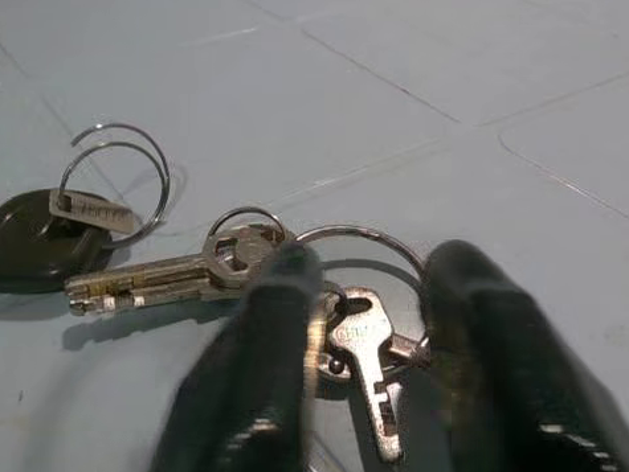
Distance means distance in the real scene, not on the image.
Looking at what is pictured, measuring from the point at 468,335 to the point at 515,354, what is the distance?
13 mm

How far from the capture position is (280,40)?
0.218 metres

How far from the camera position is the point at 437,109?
17.9cm

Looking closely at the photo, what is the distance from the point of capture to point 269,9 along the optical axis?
24.1cm

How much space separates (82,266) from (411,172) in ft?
0.291

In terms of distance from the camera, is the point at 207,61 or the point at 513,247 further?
the point at 207,61

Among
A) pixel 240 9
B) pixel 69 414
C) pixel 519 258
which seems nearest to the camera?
pixel 69 414

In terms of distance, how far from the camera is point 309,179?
150 mm

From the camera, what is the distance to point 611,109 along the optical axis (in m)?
0.177

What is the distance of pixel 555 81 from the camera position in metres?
0.191

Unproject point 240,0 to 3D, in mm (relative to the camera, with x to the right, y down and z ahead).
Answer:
(-35, -109, 249)

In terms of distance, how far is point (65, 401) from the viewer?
4.04 inches

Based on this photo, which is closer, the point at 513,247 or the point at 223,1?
the point at 513,247

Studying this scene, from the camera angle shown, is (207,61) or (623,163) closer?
(623,163)

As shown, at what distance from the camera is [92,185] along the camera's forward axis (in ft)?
0.494

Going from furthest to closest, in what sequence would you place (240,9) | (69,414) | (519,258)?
1. (240,9)
2. (519,258)
3. (69,414)

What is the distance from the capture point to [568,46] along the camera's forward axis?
212mm

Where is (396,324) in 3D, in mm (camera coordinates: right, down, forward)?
(17, 19, 115)

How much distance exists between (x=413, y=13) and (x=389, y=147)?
106mm

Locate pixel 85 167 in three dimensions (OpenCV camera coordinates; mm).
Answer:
(-66, -20, 155)

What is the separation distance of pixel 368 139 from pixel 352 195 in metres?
0.029

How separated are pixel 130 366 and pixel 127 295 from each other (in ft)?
0.050

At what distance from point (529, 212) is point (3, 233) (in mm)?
129
